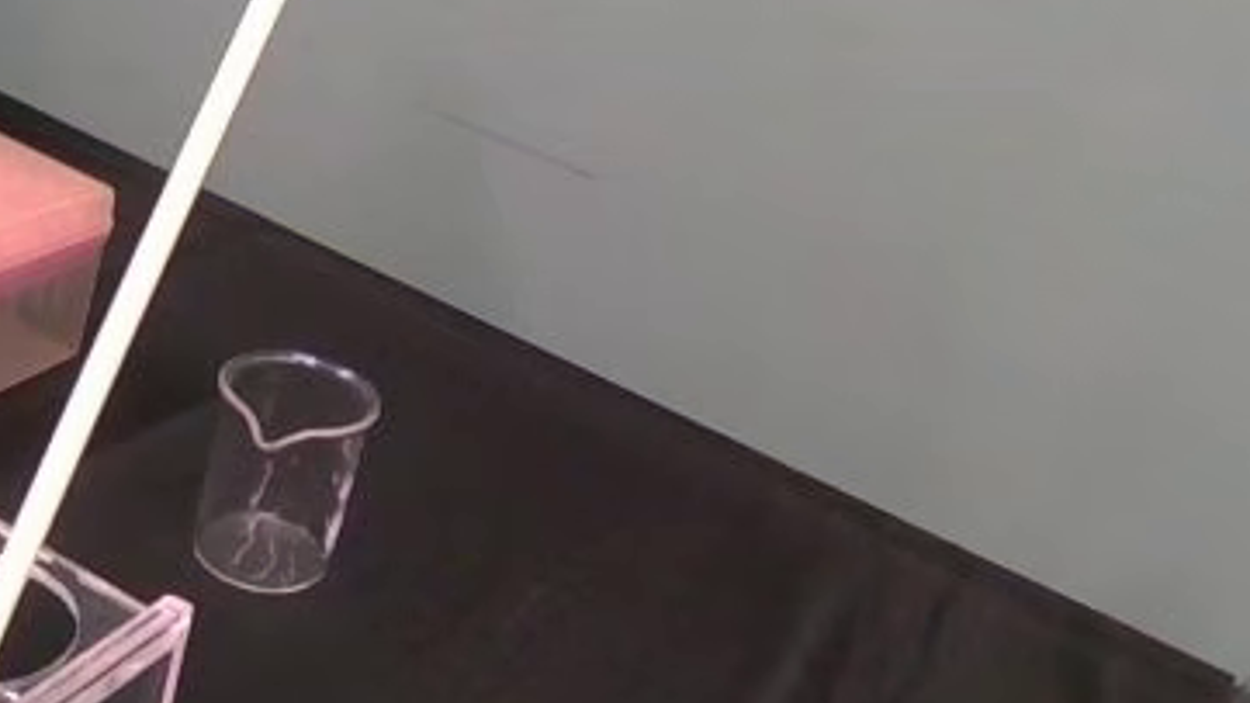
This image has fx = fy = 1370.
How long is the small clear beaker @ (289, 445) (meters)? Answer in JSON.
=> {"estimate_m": 0.060}
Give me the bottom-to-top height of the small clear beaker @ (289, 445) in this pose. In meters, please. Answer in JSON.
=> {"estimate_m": 0.052}
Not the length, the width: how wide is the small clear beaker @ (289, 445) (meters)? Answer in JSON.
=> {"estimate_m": 0.034}
